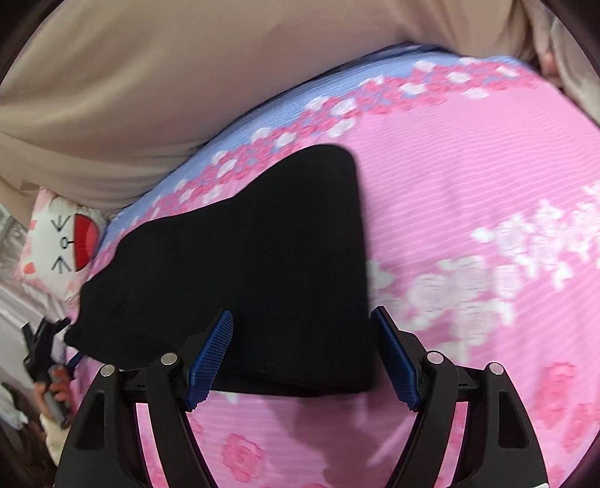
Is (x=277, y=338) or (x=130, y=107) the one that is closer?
(x=277, y=338)

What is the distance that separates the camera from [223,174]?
12.86 inches

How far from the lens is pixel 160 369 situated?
65 millimetres

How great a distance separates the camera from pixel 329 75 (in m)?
0.328

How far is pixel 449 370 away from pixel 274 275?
0.397 feet

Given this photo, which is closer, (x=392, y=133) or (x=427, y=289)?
(x=427, y=289)

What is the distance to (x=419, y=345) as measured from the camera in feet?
0.266

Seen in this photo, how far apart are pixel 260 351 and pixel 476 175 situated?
19.4 cm

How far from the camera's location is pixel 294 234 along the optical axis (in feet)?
0.536

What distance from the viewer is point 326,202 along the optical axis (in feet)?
0.534

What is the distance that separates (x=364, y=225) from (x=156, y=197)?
1.570 ft

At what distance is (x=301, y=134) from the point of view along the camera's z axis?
0.277m

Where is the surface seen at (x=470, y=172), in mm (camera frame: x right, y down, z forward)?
(128, -59, 135)

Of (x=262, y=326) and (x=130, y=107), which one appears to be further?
(x=130, y=107)

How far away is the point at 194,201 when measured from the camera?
0.328 metres

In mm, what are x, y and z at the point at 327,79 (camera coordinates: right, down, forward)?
(46, -302, 328)

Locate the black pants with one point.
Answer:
[240, 270]
